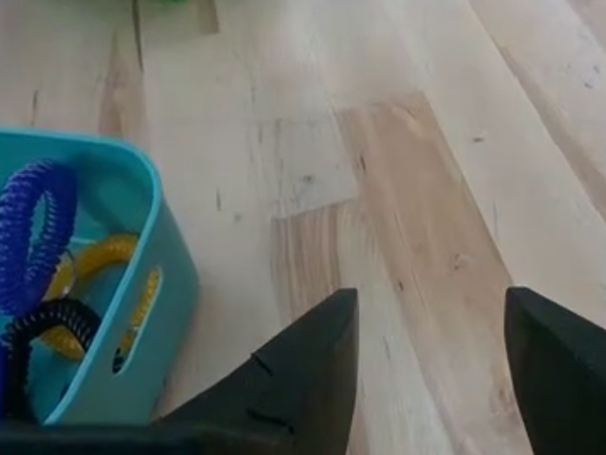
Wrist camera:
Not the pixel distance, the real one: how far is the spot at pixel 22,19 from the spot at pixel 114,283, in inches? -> Roughly 7.9 inches
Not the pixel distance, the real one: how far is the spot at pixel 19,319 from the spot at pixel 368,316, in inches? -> Roughly 4.7 inches
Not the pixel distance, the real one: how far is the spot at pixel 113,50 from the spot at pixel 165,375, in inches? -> Roughly 7.5 inches
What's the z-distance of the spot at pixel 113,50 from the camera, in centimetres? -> Roughly 31.0 centimetres
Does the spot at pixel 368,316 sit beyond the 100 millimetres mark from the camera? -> Yes
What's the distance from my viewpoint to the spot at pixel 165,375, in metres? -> Roughly 0.202 metres
